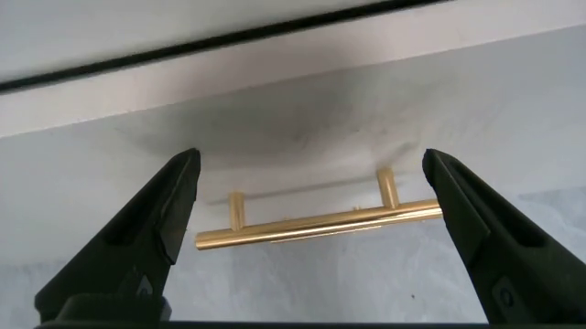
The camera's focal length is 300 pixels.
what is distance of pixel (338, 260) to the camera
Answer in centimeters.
61.5cm, roughly.
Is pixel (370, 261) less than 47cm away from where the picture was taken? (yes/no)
no
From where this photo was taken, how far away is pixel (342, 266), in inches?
The camera is 24.0in from pixel (342, 266).
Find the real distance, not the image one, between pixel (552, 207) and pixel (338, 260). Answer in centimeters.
About 42.7cm.
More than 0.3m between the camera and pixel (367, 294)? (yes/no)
yes
